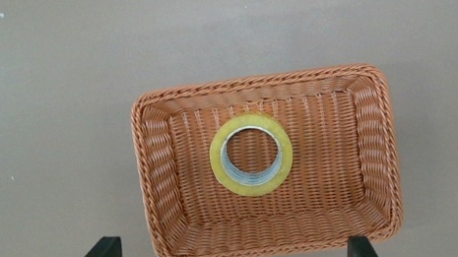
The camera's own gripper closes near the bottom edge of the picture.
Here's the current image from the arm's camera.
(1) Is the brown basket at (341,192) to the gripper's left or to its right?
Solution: right
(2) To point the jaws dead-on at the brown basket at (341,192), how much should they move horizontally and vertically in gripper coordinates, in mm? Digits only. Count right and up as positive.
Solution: 132, -111
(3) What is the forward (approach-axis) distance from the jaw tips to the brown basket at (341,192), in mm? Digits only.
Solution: 402
